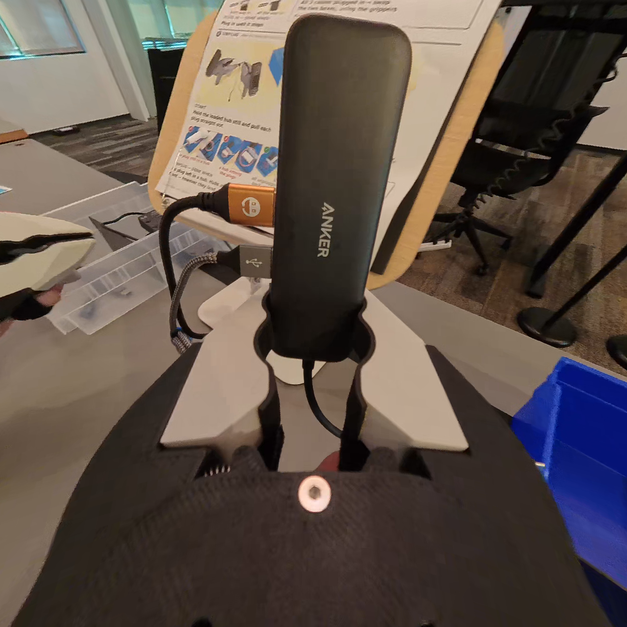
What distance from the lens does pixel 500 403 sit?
0.318 m

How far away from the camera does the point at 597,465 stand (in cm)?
26.9

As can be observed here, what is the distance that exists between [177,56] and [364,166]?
4.208 ft

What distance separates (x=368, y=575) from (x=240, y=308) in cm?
9.1

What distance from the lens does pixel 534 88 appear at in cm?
129.0

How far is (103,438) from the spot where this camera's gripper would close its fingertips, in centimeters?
32.1

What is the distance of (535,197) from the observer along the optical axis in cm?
224.6

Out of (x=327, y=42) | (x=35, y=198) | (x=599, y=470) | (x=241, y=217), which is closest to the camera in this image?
(x=327, y=42)

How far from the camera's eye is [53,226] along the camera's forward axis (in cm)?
20.4

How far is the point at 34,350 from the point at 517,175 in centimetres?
175.9

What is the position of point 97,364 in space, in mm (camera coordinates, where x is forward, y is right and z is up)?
(363, -299, -71)

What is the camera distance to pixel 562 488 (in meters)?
0.257

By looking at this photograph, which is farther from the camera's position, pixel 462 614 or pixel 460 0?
pixel 460 0

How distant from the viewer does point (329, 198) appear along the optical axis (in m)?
0.094

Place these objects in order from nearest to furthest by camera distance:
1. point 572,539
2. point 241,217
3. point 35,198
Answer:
point 241,217 → point 572,539 → point 35,198

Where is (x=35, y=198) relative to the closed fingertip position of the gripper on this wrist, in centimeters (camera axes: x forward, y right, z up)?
(68.7, -88.9, 35.4)

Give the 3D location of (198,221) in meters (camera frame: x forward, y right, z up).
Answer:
(0.271, -0.118, 0.094)

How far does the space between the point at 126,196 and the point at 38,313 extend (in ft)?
1.320

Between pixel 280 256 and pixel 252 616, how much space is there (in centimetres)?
9.3

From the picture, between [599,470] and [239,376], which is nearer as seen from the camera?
[239,376]

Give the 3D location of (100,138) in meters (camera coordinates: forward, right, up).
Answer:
(3.516, -2.852, 2.337)

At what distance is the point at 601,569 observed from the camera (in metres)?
0.219

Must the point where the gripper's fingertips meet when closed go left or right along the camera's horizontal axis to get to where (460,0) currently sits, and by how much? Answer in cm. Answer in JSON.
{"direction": "right", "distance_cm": 11.3}

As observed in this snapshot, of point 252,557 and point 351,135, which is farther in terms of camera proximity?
point 351,135

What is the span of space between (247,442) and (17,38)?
18.463ft

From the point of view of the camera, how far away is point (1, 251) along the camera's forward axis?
0.201m

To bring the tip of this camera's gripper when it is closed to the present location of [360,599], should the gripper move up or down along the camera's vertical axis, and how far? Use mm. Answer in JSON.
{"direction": "down", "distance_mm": 56}
